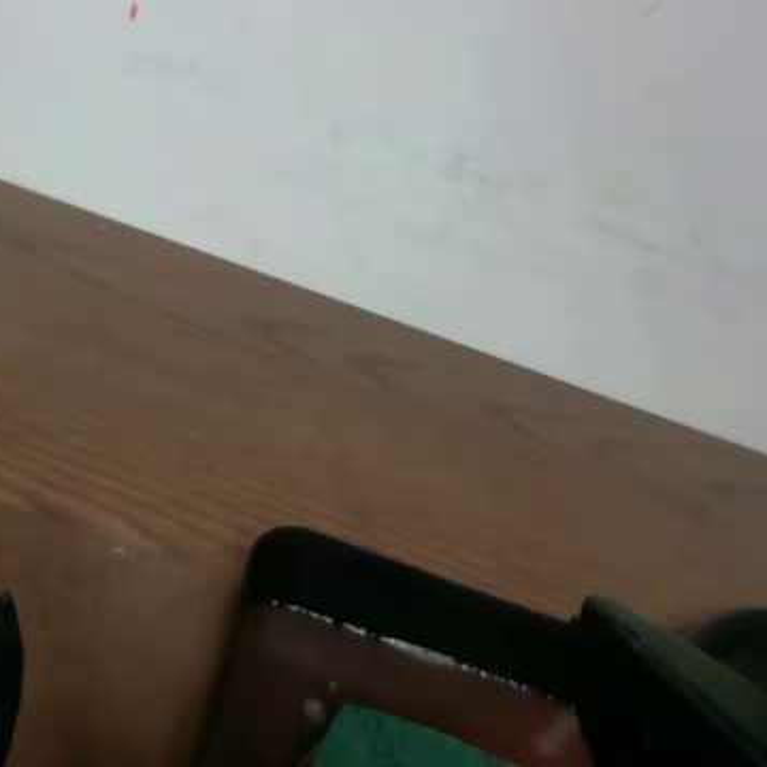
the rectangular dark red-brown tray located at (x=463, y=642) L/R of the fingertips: right
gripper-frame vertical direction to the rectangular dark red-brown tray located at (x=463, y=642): down
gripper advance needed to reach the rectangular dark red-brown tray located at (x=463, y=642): 159 mm
